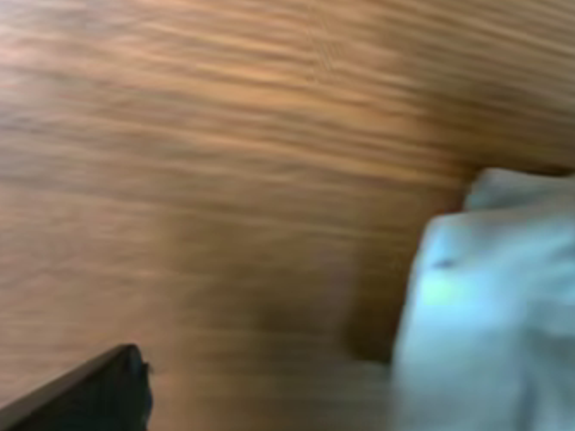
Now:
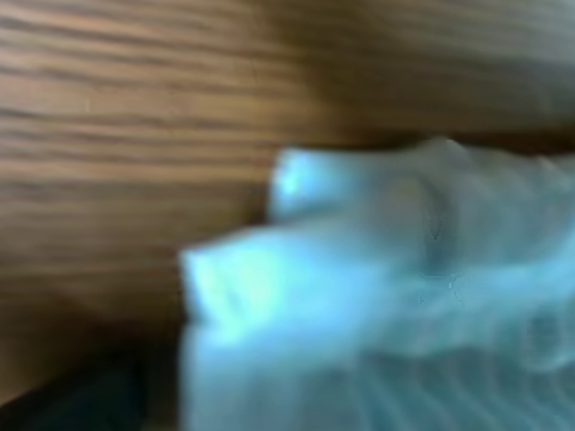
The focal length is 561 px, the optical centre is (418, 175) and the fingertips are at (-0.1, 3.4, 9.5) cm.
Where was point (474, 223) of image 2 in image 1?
out of view
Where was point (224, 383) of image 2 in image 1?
[430, 325]
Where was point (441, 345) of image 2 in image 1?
[571, 331]
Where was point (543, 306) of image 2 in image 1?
out of view
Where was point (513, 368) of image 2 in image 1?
out of view
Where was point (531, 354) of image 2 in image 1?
out of view
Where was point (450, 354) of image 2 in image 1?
out of view
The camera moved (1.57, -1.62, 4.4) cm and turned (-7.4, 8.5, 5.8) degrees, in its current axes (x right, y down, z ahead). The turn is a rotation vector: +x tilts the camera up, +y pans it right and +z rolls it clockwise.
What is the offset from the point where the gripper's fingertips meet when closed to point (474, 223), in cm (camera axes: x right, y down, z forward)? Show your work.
In image 1: out of view, so can't triangulate
Depth by eye ≈ 10.4 cm
Right of the camera = (x − centre x) × depth / focal length = (474 − 418) × 10.4 / 561 = 1.0 cm
Down from the camera = (y − centre y) × depth / focal length = (223 − 175) × 10.4 / 561 = 0.9 cm
From the fingertips = (right, down, depth) − fingertips = (1.0, 0.9, 10.4) − (-0.1, 3.4, 9.5) = (1.1, -2.5, 0.9) cm
Would closing now pinch that exact spot? no
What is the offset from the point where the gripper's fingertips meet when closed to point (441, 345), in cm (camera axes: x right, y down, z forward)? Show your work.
In image 1: (571, 331)
Lens distortion: small
Without the rotation = (571, 331) rotated by (7.4, -8.5, -5.8) degrees = (492, 241)
Shift in y = 241 − 345 = -104 px
Pixels from centre = 241 − 175 = 66 px
Depth = (focal length × move down − pixels from centre × move ahead) / shift = (561 × (-1.62) − 66 × 4.4) / (-104) = (-908.82 − 290.4) / (-104) = -1199.22 / (-104) = 11.5 cm
Right of the camera = (x − centre x) × depth / focal length = (441 − 418) × 11.5 / 561 = 0.5 cm
Down from the camera = (y − centre y) × depth / focal length = (345 − 175) × 11.5 / 561 = 3.5 cm
From the fingertips = (right, down, depth) − fingertips = (0.5, 3.5, 11.5) − (-0.1, 3.4, 9.5) = (0.6, 0.1, 2.0) cm
Would closing now pinch that exact spot? no
